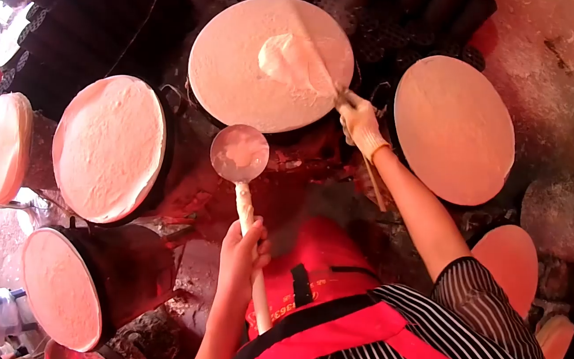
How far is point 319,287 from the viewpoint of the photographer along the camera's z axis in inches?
17.67

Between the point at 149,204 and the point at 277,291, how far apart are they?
1.129ft

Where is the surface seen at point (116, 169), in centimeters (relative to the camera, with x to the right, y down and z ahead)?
(-39.9, -1.9, 54.9)

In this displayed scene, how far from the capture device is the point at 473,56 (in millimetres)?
688

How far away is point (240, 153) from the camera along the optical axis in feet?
1.521

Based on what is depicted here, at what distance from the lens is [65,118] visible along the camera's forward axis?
573mm

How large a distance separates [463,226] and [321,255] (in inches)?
17.97

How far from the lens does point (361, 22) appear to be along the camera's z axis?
2.247 ft

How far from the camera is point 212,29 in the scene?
1.930 feet

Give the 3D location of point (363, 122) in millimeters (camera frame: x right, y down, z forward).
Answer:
(136, -100, 466)

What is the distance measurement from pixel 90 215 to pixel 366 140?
2.129 ft

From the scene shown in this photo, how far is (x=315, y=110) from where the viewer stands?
553 millimetres

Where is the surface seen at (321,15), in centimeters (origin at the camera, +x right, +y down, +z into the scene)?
(8.9, -40.1, 57.9)

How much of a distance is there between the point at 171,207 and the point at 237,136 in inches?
16.08

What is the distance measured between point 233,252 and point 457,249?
1.042 feet

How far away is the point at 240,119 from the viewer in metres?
0.545

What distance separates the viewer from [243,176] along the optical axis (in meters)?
0.462

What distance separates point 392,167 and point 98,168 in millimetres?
642
